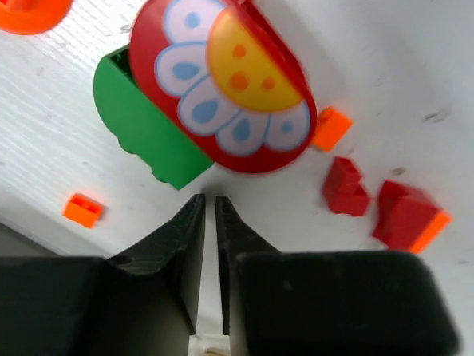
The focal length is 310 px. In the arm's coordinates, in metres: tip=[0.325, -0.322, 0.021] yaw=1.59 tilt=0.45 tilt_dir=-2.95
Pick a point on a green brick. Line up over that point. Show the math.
Green brick: at (135, 125)
Going straight down, the gripper lands at: (209, 200)
Offset right in the image ~ -0.019 m
Offset up in the image ~ 0.048 m
Image right, in the arm's axes = (cos(yaw), sin(yaw)) = (cos(1.59), sin(1.59)) = (-0.019, 1.000)
Image up, in the arm's axes = (-sin(yaw), cos(yaw)) = (-1.000, -0.019)
Move = offset right * image right + offset up * image up = -0.019 * (-0.019, 1.000) + 0.048 * (-1.000, -0.019) = (-0.048, -0.020) m
Goal = tip + move = (0.325, -0.322) + (-0.048, -0.020) = (0.277, -0.342) m
Distance to move = sqrt((-0.048)**2 + (-0.020)**2) = 0.052 m
Lined up already (within 0.02 m)? 0.052 >= 0.02, so no
